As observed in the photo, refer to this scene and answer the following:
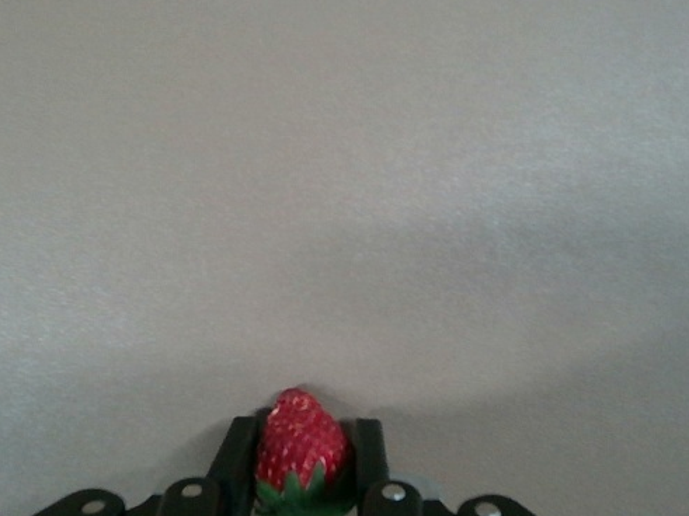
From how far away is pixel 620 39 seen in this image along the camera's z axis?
0.589 feet

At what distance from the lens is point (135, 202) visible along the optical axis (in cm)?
16.2

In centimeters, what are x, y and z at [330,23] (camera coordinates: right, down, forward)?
(-0.4, -7.4, 17.2)

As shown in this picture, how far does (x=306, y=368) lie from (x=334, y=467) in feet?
0.106

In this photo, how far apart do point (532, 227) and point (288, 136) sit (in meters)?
0.081

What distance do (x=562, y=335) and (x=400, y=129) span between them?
0.082 metres

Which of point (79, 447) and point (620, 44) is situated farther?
point (620, 44)

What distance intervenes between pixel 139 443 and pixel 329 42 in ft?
0.441

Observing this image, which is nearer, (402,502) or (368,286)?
(402,502)

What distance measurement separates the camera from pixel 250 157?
0.545ft

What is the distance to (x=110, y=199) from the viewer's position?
0.530 feet

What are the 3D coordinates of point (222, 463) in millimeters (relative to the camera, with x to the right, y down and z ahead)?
(-30, 51, 133)

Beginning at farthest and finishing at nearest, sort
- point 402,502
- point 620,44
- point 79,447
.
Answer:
point 620,44, point 79,447, point 402,502

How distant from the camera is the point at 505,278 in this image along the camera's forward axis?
170 millimetres

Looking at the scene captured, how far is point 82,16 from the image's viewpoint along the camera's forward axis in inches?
6.51

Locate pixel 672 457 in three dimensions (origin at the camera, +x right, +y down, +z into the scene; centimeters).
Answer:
(10.3, 6.3, 16.9)

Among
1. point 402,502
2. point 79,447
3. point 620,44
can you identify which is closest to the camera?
point 402,502

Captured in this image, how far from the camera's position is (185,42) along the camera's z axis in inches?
6.59

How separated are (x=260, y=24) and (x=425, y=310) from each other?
10.3 cm

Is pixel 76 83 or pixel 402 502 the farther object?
pixel 76 83

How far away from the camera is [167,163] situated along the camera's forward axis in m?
0.164

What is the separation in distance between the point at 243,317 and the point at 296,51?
0.084 m

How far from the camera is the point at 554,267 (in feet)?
0.562
